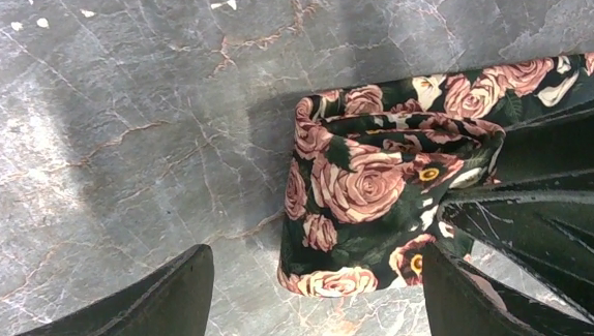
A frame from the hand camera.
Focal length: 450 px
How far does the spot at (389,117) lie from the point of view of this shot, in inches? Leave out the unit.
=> 7.0
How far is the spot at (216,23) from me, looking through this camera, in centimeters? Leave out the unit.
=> 16.4
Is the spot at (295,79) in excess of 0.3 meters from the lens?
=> No
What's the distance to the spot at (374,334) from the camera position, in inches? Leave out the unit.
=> 8.6
